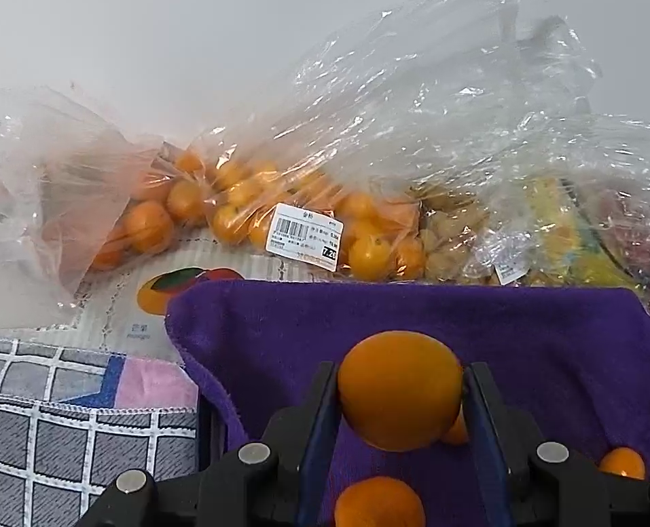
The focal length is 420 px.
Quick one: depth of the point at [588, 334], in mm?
I'd say 278 mm.
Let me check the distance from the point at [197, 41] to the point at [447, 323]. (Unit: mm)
I get 285 mm.
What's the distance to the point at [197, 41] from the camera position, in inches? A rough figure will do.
I'd say 11 in.
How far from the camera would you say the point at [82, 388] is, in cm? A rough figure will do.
It's about 22 cm away.
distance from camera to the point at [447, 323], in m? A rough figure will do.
Approximately 0.27 m.
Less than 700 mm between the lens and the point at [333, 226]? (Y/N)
Y.
